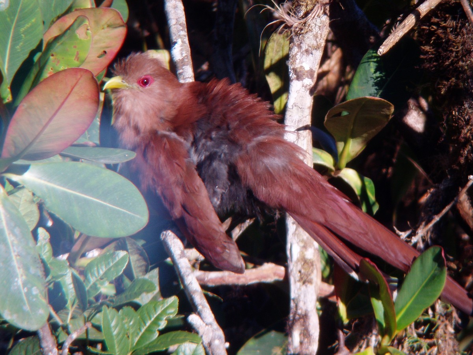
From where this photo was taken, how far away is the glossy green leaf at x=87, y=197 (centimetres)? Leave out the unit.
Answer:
39.2
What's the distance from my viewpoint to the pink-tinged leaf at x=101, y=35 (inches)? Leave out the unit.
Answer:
17.5
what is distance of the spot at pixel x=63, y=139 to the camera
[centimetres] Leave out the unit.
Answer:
37.5
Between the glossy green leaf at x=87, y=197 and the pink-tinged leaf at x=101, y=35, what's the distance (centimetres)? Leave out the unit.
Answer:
14.1
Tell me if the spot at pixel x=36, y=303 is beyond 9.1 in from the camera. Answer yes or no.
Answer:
Yes
